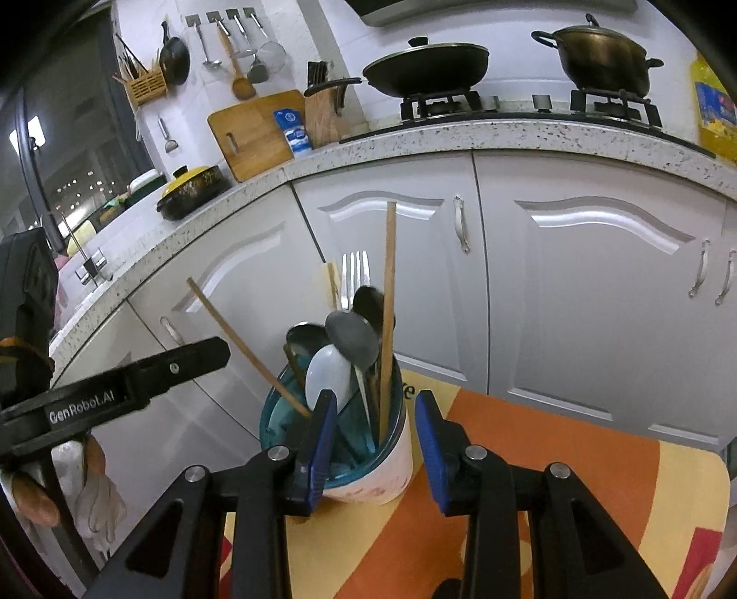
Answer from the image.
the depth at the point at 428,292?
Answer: 63.5 cm.
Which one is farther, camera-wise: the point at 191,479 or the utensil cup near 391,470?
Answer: The utensil cup near 391,470.
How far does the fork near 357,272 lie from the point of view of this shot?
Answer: 20.0 cm.
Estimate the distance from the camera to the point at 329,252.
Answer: 74.0 cm.
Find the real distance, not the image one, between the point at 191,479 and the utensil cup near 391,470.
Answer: 15.6 cm.
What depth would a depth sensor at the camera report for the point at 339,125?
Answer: 79.8 cm.
